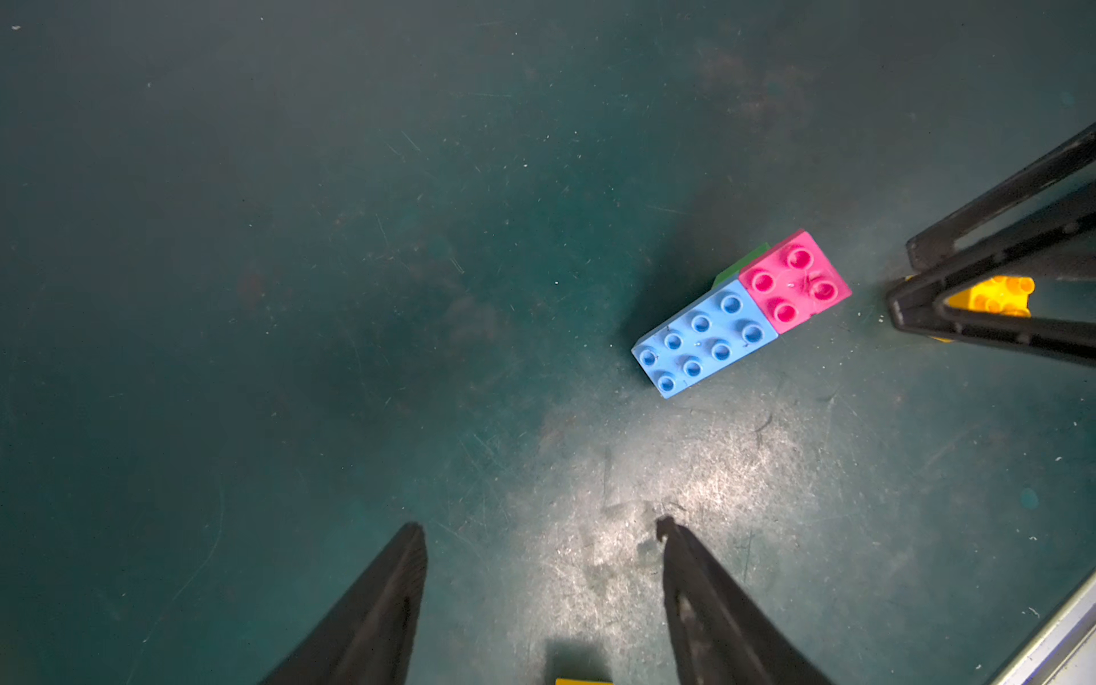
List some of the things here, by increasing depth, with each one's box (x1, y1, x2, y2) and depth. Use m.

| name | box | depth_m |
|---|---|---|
| pink toy brick | [740, 231, 852, 335] | 0.160 |
| blue toy brick | [632, 279, 777, 398] | 0.172 |

